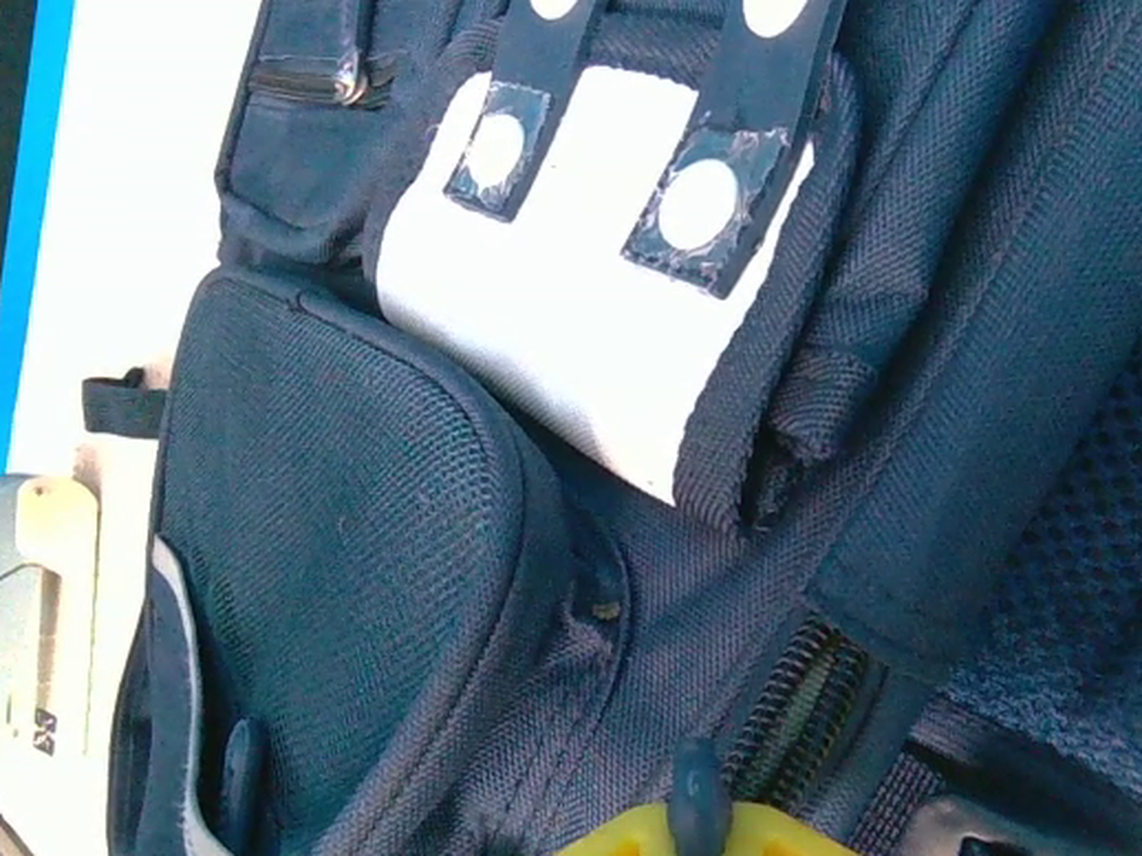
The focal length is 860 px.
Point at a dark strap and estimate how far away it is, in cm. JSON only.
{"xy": [120, 407], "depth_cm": 40.3}
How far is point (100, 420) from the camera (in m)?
0.411
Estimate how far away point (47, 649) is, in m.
0.431
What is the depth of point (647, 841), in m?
0.084
